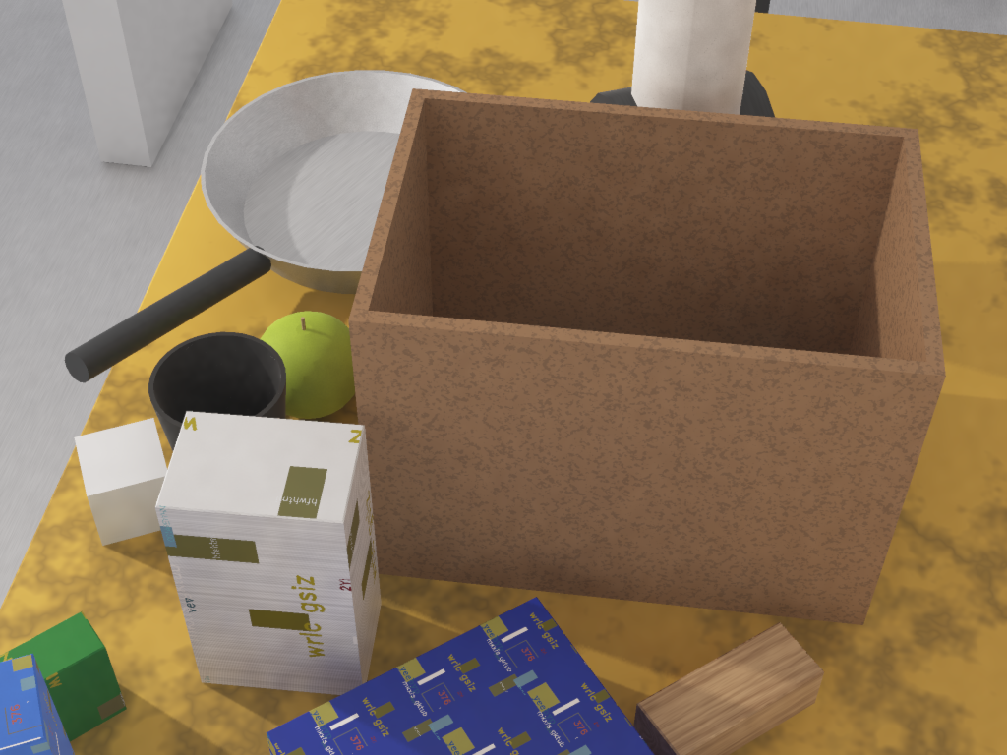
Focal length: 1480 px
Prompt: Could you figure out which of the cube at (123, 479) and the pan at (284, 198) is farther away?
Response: The pan.

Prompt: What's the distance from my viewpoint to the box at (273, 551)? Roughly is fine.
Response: 757 mm.

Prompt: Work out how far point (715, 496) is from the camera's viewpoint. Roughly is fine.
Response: 821 mm.

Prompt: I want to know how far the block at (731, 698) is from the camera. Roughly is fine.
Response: 817 mm.

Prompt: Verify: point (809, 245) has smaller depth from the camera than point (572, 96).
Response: Yes.

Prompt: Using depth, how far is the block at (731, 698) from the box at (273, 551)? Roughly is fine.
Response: 265 mm.

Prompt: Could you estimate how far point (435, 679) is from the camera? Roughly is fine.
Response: 796 mm.

